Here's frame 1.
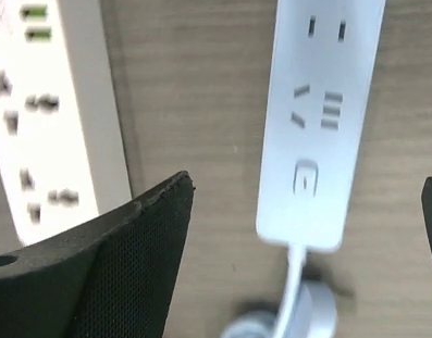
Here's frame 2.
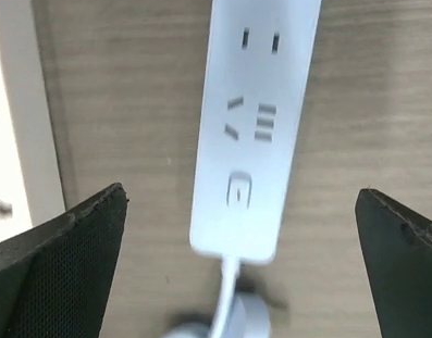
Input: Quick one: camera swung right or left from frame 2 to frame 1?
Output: left
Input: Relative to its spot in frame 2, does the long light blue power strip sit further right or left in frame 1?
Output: right
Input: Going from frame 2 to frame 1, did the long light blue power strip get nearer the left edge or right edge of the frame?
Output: right edge
